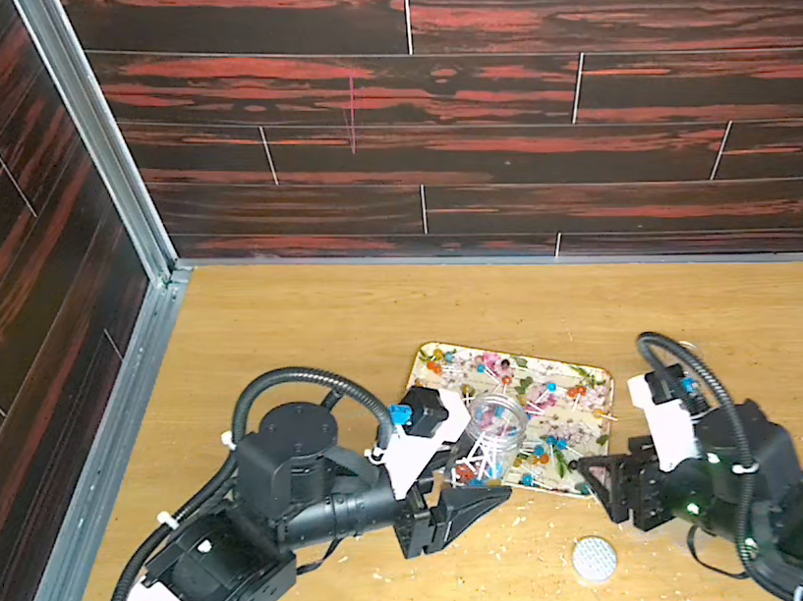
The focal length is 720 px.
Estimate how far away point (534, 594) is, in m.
0.874
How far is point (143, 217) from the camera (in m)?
1.147
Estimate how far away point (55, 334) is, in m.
0.951
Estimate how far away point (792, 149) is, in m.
1.077
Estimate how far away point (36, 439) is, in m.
0.914
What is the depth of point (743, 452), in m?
0.529
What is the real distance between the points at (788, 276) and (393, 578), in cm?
80.9
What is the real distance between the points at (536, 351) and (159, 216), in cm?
65.4
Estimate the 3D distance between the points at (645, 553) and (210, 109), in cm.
83.9
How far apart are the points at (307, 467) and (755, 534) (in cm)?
34.7
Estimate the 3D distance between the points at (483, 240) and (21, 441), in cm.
72.5
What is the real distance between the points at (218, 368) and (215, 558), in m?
0.633
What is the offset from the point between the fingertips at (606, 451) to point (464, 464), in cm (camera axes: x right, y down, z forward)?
-14.9, -0.9, -12.0
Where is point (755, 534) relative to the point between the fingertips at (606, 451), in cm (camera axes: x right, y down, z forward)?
7.9, 3.2, -19.7
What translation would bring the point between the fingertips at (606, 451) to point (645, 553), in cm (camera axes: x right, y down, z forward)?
7.6, 15.3, 14.8
